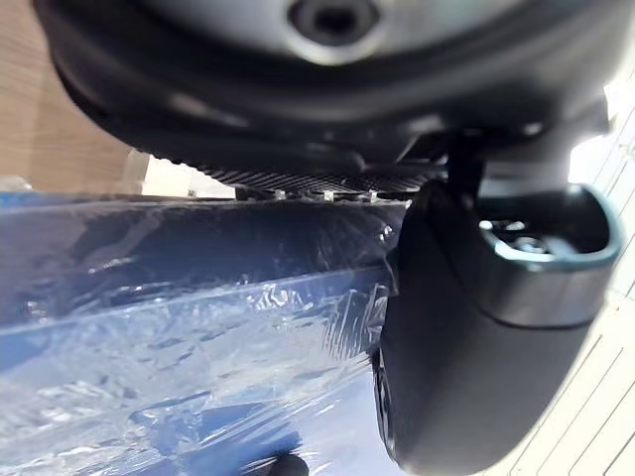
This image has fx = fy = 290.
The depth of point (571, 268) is 1.8 in.
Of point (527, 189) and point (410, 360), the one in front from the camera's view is point (527, 189).
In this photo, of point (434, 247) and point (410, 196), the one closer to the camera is point (434, 247).
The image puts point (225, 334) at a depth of 2.4 in.
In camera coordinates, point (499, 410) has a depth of 2.6 in.
